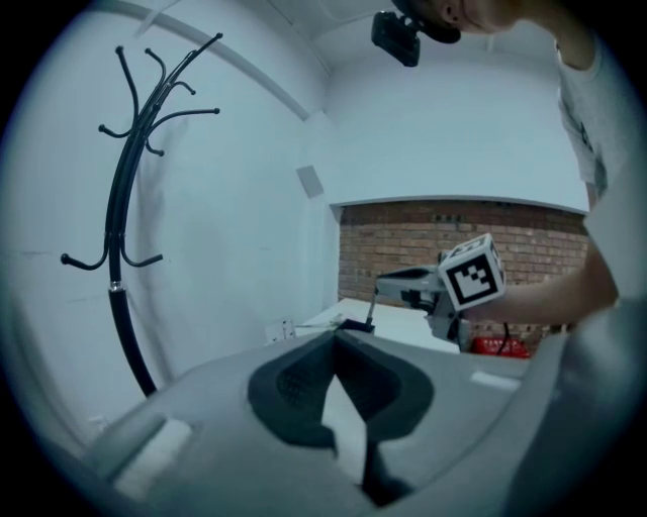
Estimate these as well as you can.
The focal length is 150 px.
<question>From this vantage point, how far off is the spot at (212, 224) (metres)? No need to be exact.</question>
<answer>0.56 metres</answer>
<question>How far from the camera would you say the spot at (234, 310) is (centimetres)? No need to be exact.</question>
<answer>65 centimetres</answer>
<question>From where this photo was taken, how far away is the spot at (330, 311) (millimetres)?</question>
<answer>743 millimetres</answer>
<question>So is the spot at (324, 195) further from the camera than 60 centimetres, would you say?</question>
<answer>yes</answer>
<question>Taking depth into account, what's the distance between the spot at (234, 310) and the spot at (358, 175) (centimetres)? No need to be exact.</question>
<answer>109 centimetres</answer>
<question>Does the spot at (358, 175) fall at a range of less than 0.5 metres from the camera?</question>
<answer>no</answer>
